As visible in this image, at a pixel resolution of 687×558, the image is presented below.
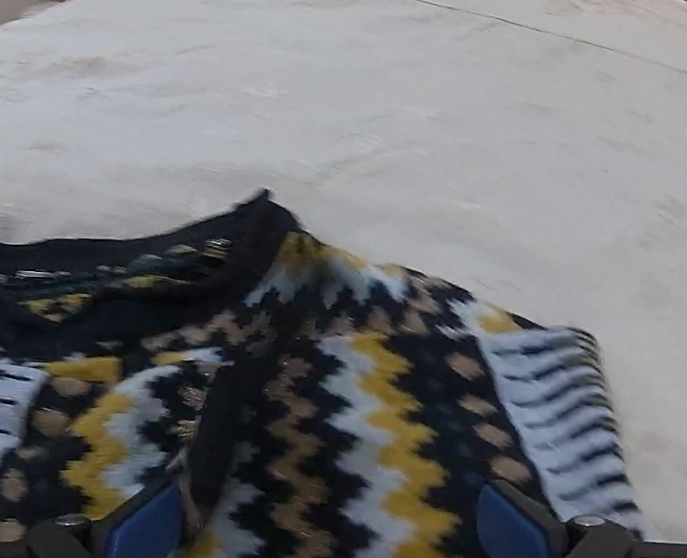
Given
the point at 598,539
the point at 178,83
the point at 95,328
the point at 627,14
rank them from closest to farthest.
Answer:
the point at 598,539 < the point at 95,328 < the point at 178,83 < the point at 627,14

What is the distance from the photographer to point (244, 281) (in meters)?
0.27

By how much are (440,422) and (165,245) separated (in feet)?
0.53

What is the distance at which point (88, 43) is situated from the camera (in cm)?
59.8

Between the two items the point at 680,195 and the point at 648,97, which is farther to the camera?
the point at 648,97

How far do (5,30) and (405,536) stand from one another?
2.639ft

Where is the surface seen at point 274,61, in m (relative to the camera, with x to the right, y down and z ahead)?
(-0.067, -0.216, 0.542)

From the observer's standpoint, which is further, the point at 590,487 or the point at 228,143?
the point at 228,143

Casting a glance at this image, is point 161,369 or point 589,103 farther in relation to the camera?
point 589,103

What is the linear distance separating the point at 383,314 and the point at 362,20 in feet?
1.73

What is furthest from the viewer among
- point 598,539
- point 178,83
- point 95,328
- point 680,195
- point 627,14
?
point 627,14

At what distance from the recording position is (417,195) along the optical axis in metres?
0.36

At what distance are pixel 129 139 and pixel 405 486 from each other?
13.29 inches

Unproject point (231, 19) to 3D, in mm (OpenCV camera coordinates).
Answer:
(-134, -324, 656)

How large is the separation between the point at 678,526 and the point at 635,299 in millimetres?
141

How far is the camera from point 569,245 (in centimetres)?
33.1

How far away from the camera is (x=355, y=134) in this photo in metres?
0.42

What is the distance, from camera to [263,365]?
22.5cm

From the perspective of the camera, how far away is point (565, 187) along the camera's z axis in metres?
0.38

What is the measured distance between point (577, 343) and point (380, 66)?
384 millimetres

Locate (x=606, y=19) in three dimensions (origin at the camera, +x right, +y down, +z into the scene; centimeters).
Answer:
(35.8, -37.3, 69.2)

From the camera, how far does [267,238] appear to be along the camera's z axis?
285 millimetres

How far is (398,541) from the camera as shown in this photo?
0.558ft
